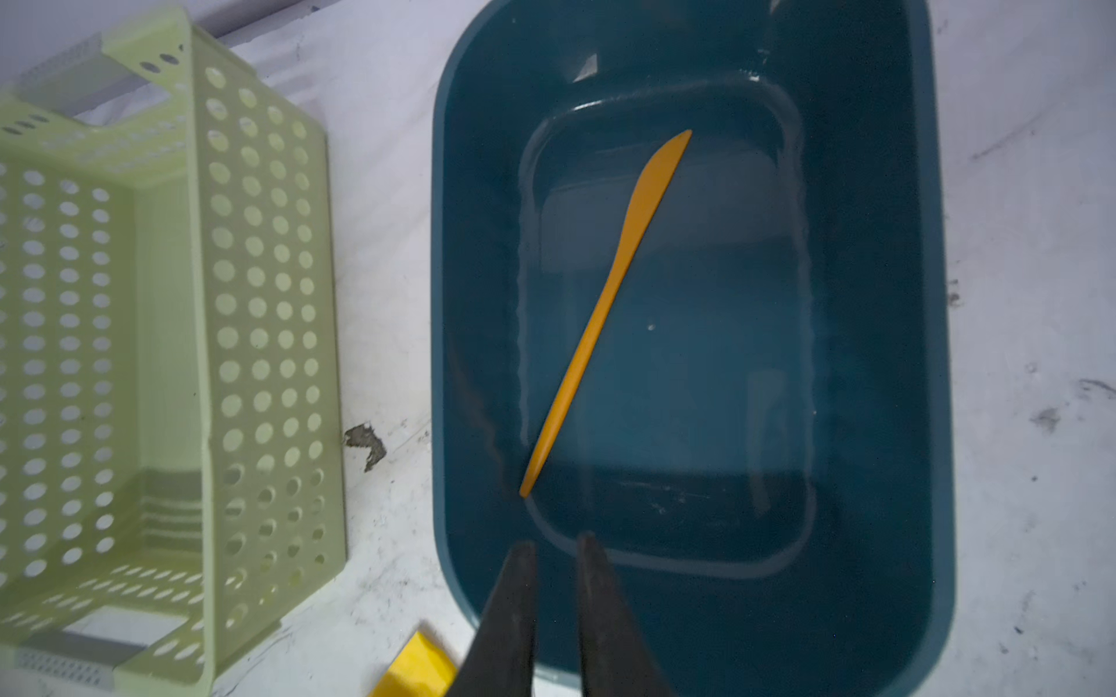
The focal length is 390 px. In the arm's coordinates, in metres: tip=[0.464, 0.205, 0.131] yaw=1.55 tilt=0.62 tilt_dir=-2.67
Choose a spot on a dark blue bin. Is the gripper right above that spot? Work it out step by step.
Dark blue bin: at (750, 463)
Spot straight below the gripper: (614, 460)
Offset right in the image ≈ 0.061 m
Offset up in the image ≈ 0.002 m
Image right, in the arm's axes = (cos(yaw), sin(yaw)) = (cos(1.55), sin(1.55)) = (0.021, 1.000)
Image up, in the arm's axes = (-sin(yaw), cos(yaw)) = (-1.000, 0.021)
Move = offset right * image right + offset up * image up = 0.061 * (0.021, 1.000) + 0.002 * (-1.000, 0.021) = (-0.001, 0.061) m
Goal = tip + move = (0.464, 0.205) + (-0.001, 0.061) = (0.463, 0.266) m
Length of the move = sqrt((-0.001)^2 + 0.061^2) = 0.061 m
Lined up (within 0.02 m)? 0.061 >= 0.02, so no
